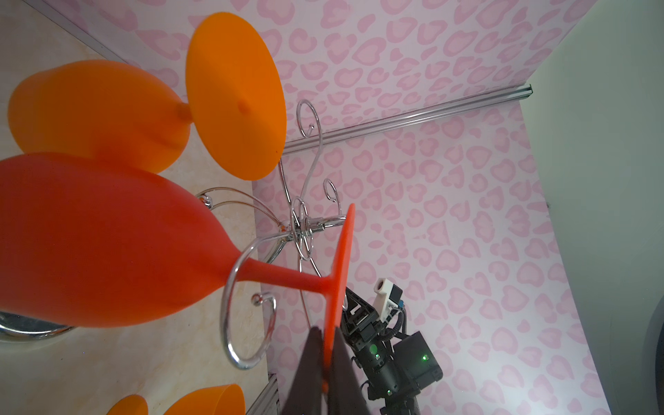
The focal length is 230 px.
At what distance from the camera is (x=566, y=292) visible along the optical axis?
677 mm

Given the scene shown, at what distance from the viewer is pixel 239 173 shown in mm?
142

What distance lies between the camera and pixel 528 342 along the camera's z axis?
0.68 m

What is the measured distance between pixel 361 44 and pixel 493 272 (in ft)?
2.36

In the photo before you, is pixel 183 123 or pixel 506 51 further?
pixel 506 51

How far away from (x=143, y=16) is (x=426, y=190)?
793 mm

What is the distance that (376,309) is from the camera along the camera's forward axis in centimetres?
45.9

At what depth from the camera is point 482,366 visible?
689 mm

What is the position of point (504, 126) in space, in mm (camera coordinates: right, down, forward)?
(591, -247, 754)

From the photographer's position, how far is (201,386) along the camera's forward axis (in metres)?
0.47

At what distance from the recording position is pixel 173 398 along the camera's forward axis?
1.345 ft

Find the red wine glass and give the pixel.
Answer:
(107, 240)

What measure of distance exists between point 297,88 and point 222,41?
518 millimetres

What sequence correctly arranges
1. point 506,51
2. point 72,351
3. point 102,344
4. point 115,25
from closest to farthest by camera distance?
point 72,351 → point 102,344 → point 115,25 → point 506,51

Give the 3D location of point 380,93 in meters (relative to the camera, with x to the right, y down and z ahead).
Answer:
(0.167, -0.310, 0.676)

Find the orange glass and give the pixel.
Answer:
(97, 111)

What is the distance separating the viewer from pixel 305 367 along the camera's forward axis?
0.07 metres

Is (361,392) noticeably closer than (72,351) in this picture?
Yes

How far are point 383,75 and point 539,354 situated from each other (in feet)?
2.82
